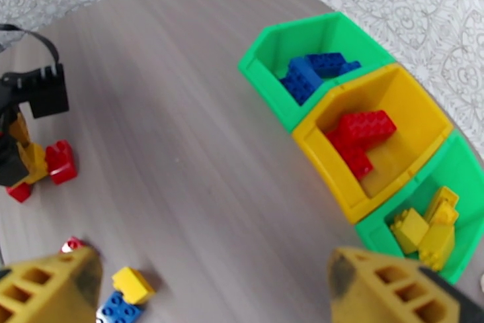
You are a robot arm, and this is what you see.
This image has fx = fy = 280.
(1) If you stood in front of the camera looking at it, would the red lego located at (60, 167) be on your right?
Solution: Yes.
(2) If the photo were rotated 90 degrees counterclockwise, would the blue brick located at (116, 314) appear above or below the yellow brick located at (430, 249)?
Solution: Below.
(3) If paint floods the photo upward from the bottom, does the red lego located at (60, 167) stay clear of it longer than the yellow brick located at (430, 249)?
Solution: Yes.
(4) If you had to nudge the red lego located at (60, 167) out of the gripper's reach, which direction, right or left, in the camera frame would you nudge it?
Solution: Left.
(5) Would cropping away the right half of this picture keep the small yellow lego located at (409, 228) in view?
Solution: No.
